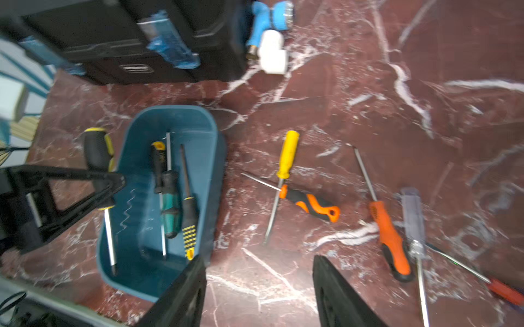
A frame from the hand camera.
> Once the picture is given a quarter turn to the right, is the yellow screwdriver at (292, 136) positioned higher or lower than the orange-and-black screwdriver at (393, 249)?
higher
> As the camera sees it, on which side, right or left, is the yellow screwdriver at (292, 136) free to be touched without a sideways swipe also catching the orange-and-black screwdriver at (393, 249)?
left
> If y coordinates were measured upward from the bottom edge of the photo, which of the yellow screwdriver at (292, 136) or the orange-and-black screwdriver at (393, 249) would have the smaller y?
the orange-and-black screwdriver
